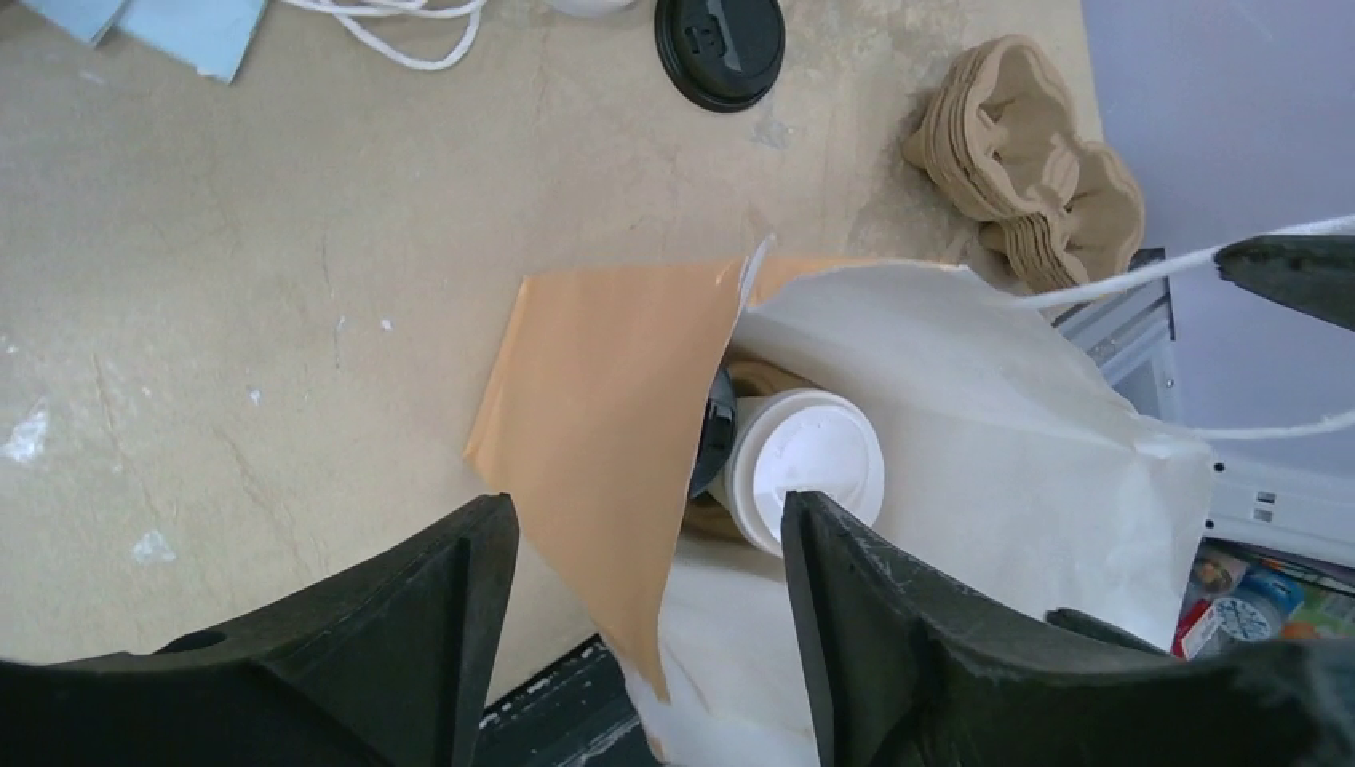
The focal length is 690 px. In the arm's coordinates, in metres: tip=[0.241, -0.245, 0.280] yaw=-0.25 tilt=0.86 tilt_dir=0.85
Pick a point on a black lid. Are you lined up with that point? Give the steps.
Black lid: at (718, 35)
Going straight down, the gripper lands at: (448, 395)
Offset right in the picture ≈ 0.157 m
Offset up in the picture ≈ 0.215 m
Picture right, in the arm's axes = (cos(yaw), sin(yaw)) = (cos(-0.25), sin(-0.25)) = (0.969, -0.247)
Picture up, in the arm's axes = (-sin(yaw), cos(yaw)) = (0.247, 0.969)
Move = offset right × picture right + offset up × picture up = 0.157 × (0.969, -0.247) + 0.215 × (0.247, 0.969) = (0.205, 0.170) m
New position = tip + move = (0.241, -0.245) + (0.205, 0.170) = (0.446, -0.075) m
Distance to move = √(0.205² + 0.170²) = 0.266 m
Lined up (within 0.02 m)? 0.266 ≥ 0.02, so no
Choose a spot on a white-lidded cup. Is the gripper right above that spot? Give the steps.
White-lidded cup: at (806, 443)
Going straight down, the gripper lands at: (448, 395)
Offset right in the picture ≈ 0.151 m
Offset up in the picture ≈ -0.019 m
Picture right, in the arm's axes = (cos(yaw), sin(yaw)) = (cos(-0.25), sin(-0.25)) = (0.969, -0.247)
Picture up, in the arm's axes = (-sin(yaw), cos(yaw)) = (0.247, 0.969)
Move = offset right × picture right + offset up × picture up = 0.151 × (0.969, -0.247) + (-0.019) × (0.247, 0.969) = (0.142, -0.056) m
New position = tip + move = (0.241, -0.245) + (0.142, -0.056) = (0.383, -0.301) m
Distance to move = √(0.142² + (-0.056)²) = 0.153 m
Lined up (within 0.02 m)? 0.153 ≥ 0.02, so no
